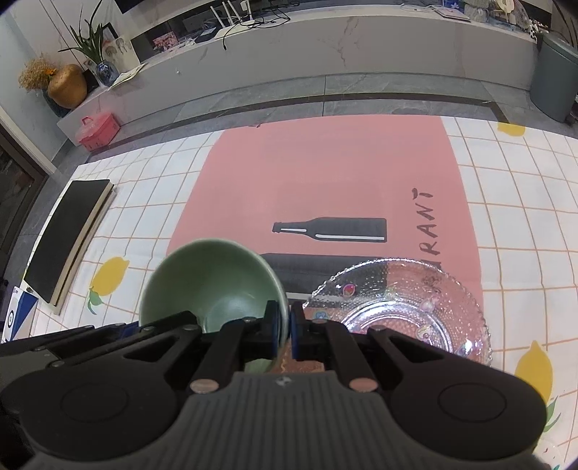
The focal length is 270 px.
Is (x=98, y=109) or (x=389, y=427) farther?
(x=98, y=109)

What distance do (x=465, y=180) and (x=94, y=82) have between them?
7.330ft

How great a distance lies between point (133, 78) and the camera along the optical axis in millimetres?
1142

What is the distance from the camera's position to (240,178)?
28.9cm

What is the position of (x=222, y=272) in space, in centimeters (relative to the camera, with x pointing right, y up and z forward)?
(-3.8, -1.7, 16.0)

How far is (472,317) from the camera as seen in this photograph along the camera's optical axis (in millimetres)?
160

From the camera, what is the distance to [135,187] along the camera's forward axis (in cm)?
34.2

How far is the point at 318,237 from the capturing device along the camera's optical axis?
228 mm

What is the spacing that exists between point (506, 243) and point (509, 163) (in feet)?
0.358

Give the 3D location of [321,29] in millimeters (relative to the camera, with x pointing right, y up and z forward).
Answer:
(155, 913, 881)

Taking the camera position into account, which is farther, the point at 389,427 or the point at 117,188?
the point at 117,188

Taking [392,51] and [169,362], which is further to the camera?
[392,51]

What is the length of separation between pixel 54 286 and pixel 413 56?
140.5cm

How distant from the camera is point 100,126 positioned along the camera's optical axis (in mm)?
1291

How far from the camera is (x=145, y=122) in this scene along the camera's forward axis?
135.8 centimetres

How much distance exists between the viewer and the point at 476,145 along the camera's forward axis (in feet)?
0.766

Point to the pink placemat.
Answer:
(324,174)

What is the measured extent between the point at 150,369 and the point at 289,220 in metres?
0.196
